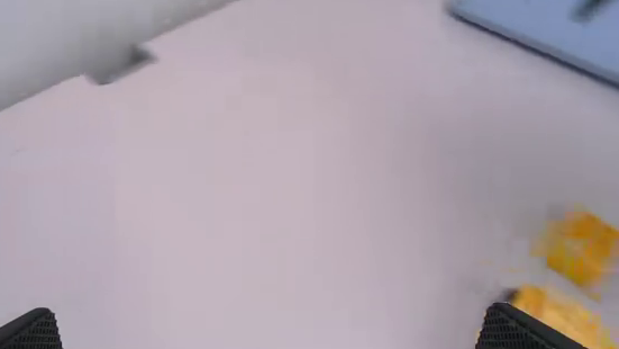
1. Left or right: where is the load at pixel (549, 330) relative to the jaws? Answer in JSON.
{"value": "right"}
